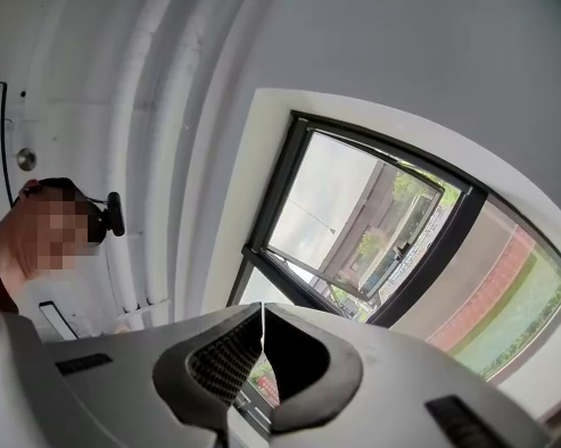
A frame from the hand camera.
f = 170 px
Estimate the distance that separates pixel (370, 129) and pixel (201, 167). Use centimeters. 81.1cm.
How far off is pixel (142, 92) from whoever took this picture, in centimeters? 46.4cm.
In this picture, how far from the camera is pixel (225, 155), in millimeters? 754mm.
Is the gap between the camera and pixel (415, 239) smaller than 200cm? Yes.
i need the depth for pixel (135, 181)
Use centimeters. 63.3cm.
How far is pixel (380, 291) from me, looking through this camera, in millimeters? 960mm.
